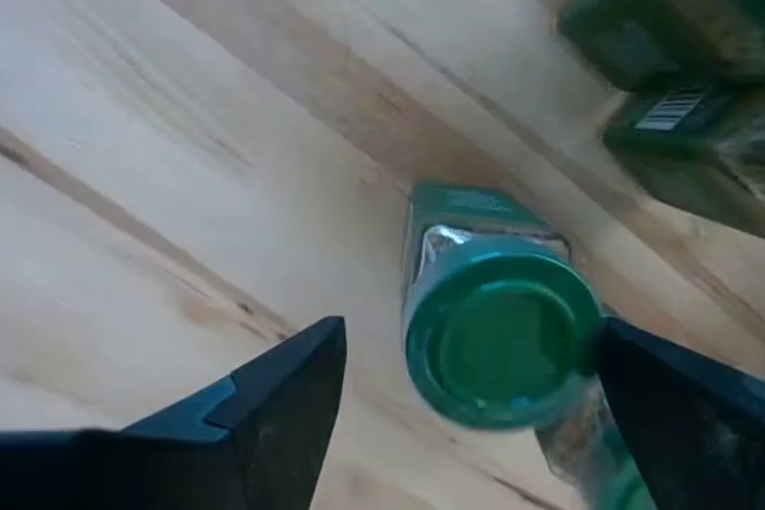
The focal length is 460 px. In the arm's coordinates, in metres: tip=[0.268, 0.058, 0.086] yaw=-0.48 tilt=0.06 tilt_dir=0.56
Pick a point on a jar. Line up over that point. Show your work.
Jar: pixel (500, 312)
Where the gripper would land: (472, 335)
Offset right in the image ≈ 0.004 m
Offset up in the image ≈ 0.010 m
Image right, in the arm's axes = (cos(yaw), sin(yaw)) = (cos(-0.48), sin(-0.48)) = (0.887, -0.462)
Image up, in the arm's axes = (-sin(yaw), cos(yaw)) = (0.462, 0.887)
Move = offset right × image right + offset up × image up = 0.004 × (0.887, -0.462) + 0.010 × (0.462, 0.887) = (0.008, 0.007) m
New position = tip + move = (0.268, 0.058) + (0.008, 0.007) = (0.276, 0.065) m
Distance to move = √(0.008² + 0.007²) = 0.011 m
Lined up to begin with (within 0.02 m)? 0.011 < 0.02, so yes
